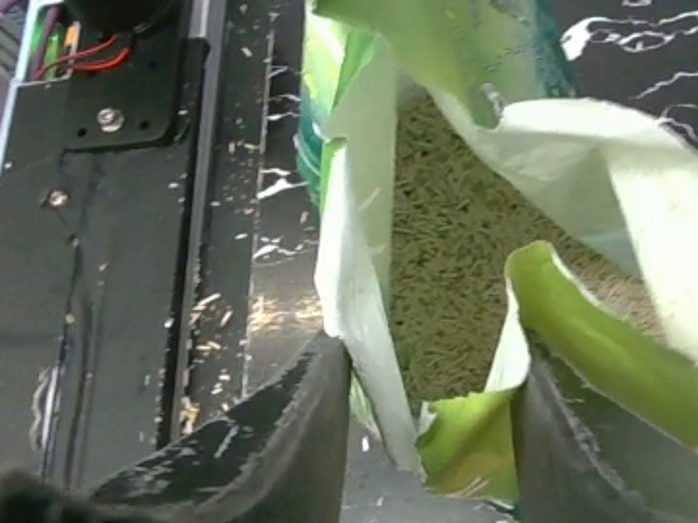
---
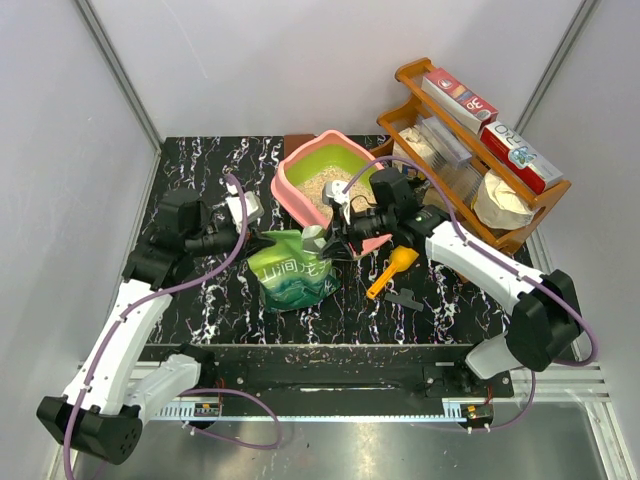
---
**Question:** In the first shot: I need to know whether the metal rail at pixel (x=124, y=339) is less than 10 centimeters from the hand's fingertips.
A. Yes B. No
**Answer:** B

